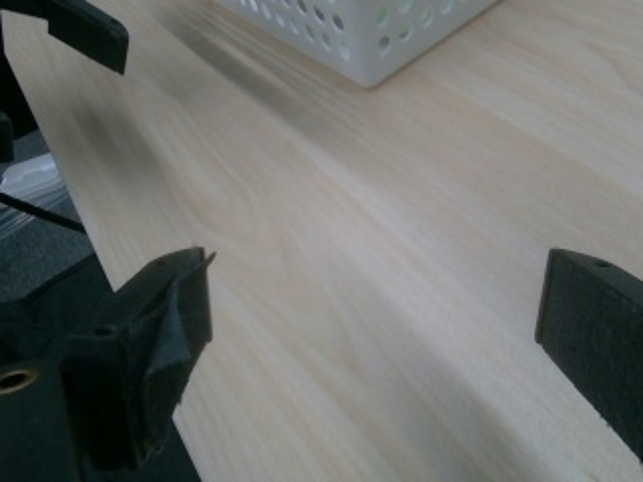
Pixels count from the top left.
> Give an estimate of the distance between the point at 151,59 and the point at 308,248. Measure in m.
0.210m
> Could you check if the point at 191,384 is closer to the camera than 0.4m? (yes/no)
yes
> the depth at the point at 121,406? Measure in m.
0.062m
> For the point at 109,390 and the point at 151,59, whose distance to the camera is larger?
the point at 151,59
